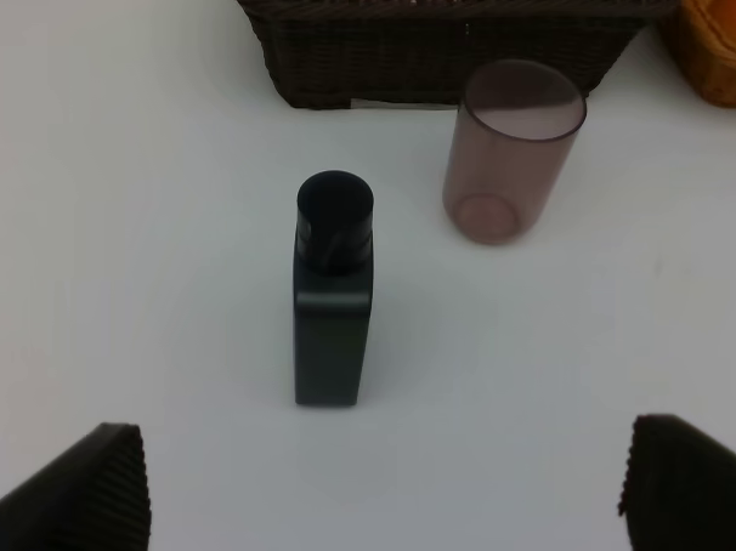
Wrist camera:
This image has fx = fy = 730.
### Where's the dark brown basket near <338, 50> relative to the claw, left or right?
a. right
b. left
b

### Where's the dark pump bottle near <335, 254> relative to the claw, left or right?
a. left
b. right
a

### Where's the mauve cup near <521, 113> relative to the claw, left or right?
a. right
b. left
a

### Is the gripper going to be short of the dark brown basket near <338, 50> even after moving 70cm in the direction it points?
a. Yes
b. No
b

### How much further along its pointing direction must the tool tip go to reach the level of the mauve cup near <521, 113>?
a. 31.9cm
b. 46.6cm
a

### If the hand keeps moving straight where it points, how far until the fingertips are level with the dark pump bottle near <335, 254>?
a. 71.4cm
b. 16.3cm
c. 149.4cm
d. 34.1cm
b

